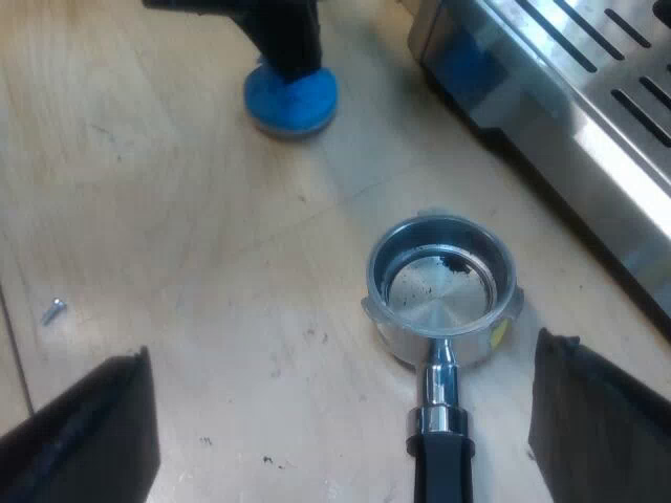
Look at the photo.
Prompt: How much deeper does the spot at (x=80, y=62) sit in the image than the bench located at (x=189, y=230)? Give it in centimeters.
Response: 6.1 centimetres

Prompt: Along the viewing direction, how far away is the big machine located at (x=586, y=94)? Give it in centimeters.
Response: 27.6 centimetres

Prompt: Say the depth of the blue tamper located at (x=291, y=100). Give it in centimeters.
Response: 33.2 centimetres

Prompt: Guess how far the metal holder located at (x=439, y=298) is from the lens. Give it in centimeters.
Response: 27.4 centimetres

Prompt: I need to know which is nearer the camera, the spot at (x=339, y=215) or the spot at (x=113, y=446).
Response: The spot at (x=113, y=446)

Prompt: What distance separates the bench located at (x=189, y=230) from the metal holder located at (x=439, y=298)? Give it in centimeters.
Response: 12.8 centimetres

Prompt: What is the distance between the camera and the spot at (x=600, y=469)? Give it in centimeters.
Response: 9.0 centimetres

